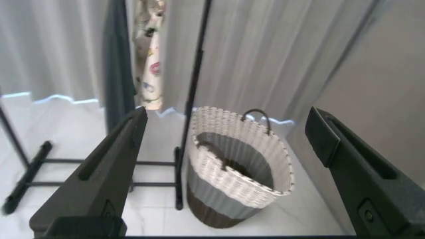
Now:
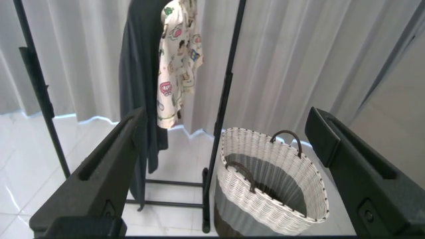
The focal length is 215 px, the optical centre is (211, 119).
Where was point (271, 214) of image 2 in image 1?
[241, 189]
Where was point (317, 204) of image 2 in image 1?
[283, 178]
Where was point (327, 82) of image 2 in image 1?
[295, 61]
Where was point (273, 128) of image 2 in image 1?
[243, 106]
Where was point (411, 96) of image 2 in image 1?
[368, 76]
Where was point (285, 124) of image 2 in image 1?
[255, 102]
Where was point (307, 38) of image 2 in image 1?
[278, 15]
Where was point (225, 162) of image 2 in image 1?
[197, 141]
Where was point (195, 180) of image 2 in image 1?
[167, 159]
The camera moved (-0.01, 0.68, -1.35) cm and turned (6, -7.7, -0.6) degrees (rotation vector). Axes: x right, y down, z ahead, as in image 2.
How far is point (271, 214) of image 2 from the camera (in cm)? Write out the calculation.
In image 1: (241, 189)
Lens distortion: small
With the camera's turn undone = (241, 189) rotated by (-6, 7.7, 0.6) degrees = (272, 218)
Parallax in y = 218 − 214 = 4 px, too small to triangulate
Depth by eye ≈ 72.9 cm
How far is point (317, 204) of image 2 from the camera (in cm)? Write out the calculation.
In image 1: (283, 178)
Lens distortion: small
With the camera's turn undone = (283, 178) rotated by (-6, 7.7, 0.6) degrees = (319, 208)
Parallax in y = 208 − 204 = 4 px, too small to triangulate
Depth by eye ≈ 77.4 cm
